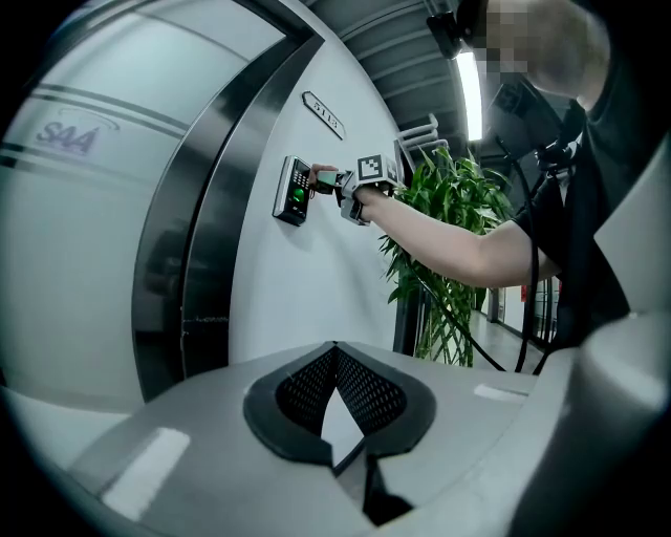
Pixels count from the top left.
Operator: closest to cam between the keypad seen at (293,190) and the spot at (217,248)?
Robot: the spot at (217,248)
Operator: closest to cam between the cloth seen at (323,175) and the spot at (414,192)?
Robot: the cloth seen at (323,175)
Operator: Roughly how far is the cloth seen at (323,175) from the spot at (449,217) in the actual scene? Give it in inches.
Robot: 21.1 in
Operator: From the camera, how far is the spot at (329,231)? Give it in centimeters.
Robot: 52.6 cm
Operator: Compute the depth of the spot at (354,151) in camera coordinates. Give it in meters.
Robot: 0.688 m
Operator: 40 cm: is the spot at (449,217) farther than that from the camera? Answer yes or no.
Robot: yes
